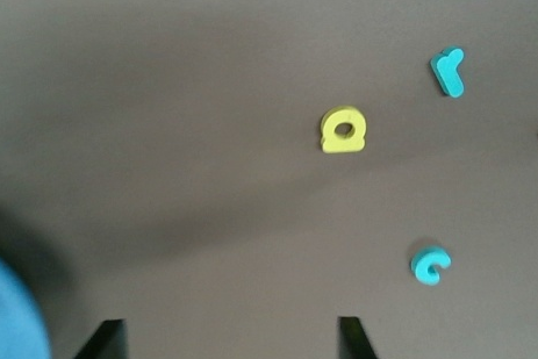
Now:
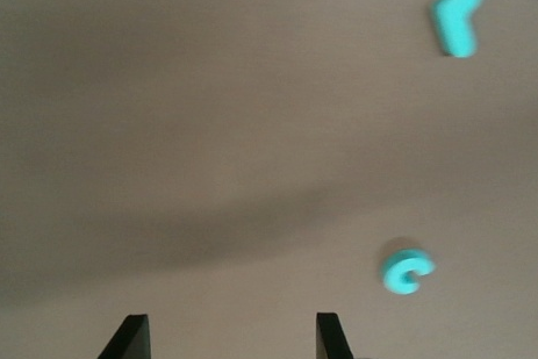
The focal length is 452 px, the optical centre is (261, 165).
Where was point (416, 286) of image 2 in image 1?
[440, 276]
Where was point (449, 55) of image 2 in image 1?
[445, 95]
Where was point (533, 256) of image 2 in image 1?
[534, 246]
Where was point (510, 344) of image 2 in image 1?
[526, 325]
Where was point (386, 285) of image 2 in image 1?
[415, 276]
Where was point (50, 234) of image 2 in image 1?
[155, 249]
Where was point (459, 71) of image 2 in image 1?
[455, 106]
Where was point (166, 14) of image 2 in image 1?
[240, 84]
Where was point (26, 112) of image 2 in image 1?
[141, 159]
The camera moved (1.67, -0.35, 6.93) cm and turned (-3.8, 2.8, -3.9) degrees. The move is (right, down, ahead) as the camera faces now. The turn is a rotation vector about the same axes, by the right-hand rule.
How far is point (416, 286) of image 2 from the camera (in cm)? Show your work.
In image 1: (440, 276)
Lens distortion: small
With the camera's turn undone = (440, 276) rotated by (3.8, -2.8, 3.9) degrees = (406, 254)
Shift in y = 254 - 286 = -32 px
Pixels from centre = 254 - 165 = 89 px
Depth = (focal length · move down - pixels from centre · move ahead) / shift = (452 · (-0.35) - 89 · 6.93) / (-32) = (-158.2 - 616.77) / (-32) = -774.97 / (-32) = 24.2 cm
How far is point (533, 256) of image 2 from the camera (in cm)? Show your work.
In image 1: (534, 246)
Lens distortion: small
With the camera's turn undone = (534, 246) rotated by (3.8, -2.8, 3.9) degrees = (497, 231)
Shift in x = 497 - 533 = -36 px
Pixels from centre = 497 - 261 = 236 px
Depth = (focal length · move right - pixels from centre · move ahead) / shift = (452 · 1.67 - 236 · 6.93) / (-36) = (754.84 - 1635.48) / (-36) = -880.64 / (-36) = 24.5 cm
